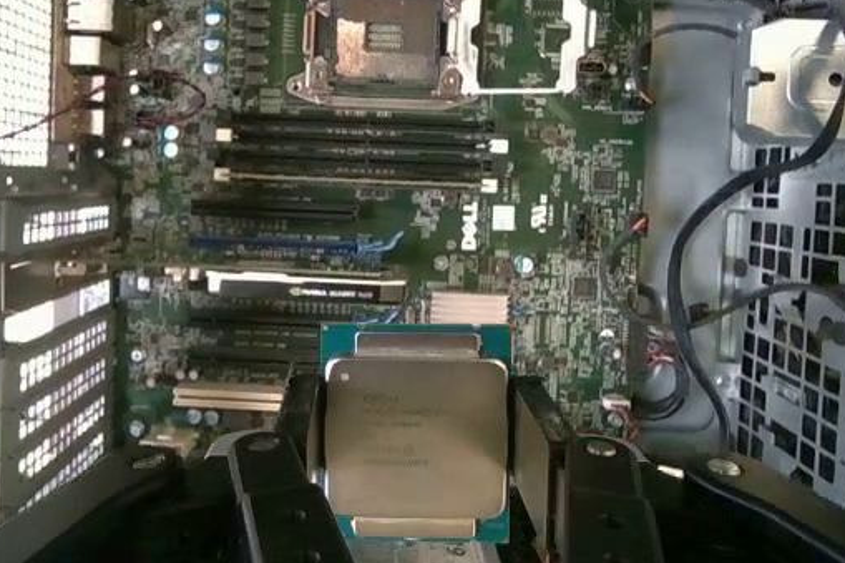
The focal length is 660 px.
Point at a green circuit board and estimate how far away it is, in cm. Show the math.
Position in the image: (490, 190)
Edges: (116, 154), (643, 159)
Size in the image = sqrt((643 - 116)**2 + (159 - 154)**2) = 527 px
Actual size ~ 28.7 cm
Distance = focal length * actual size / size in the image = 660 * 28.7 / 527 = 35.9 cm
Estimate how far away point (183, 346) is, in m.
0.363
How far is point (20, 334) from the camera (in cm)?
27.0
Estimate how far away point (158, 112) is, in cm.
35.7
